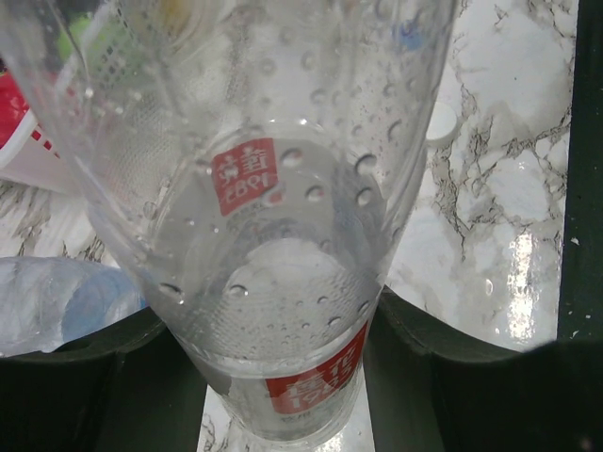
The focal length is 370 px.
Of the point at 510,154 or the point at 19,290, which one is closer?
the point at 19,290

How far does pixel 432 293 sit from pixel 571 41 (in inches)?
9.69

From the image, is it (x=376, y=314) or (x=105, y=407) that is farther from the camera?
(x=376, y=314)

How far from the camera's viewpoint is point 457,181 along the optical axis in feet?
0.930

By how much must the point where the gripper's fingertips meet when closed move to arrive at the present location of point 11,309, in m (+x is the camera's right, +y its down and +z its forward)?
(-0.135, 0.019, 0.027)

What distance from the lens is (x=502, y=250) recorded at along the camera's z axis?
0.255 meters

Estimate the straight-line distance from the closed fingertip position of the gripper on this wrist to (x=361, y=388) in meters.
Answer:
0.136

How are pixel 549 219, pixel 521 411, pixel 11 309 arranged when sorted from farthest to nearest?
pixel 549 219
pixel 11 309
pixel 521 411

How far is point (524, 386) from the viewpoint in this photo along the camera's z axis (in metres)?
0.041

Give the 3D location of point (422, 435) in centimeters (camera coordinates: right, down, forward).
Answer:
(2.3, 3.9, 6.9)

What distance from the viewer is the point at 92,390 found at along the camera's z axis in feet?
0.189

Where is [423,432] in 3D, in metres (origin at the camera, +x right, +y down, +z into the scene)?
(0.022, 0.038, 0.069)

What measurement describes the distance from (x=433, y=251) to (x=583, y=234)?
0.100 meters

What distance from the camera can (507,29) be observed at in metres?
0.326

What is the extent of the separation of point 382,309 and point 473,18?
0.352m

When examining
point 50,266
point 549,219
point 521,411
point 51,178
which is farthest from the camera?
point 51,178

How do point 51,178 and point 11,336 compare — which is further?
point 51,178

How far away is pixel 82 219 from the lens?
366 mm

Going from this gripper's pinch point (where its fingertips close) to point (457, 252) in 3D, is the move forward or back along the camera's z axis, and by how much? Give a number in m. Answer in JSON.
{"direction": "forward", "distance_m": 0.113}

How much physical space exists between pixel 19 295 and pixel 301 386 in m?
0.179

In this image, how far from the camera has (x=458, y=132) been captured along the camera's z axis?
0.984 feet

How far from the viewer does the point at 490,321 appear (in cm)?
24.0

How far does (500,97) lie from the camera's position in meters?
0.302

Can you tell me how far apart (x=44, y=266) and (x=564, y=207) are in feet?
1.085

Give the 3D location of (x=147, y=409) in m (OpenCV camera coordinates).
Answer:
(-0.033, 0.038, 0.077)

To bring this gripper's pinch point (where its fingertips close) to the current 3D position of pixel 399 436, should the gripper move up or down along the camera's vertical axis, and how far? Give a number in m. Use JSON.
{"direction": "down", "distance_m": 0.028}

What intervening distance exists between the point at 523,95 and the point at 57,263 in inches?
13.96
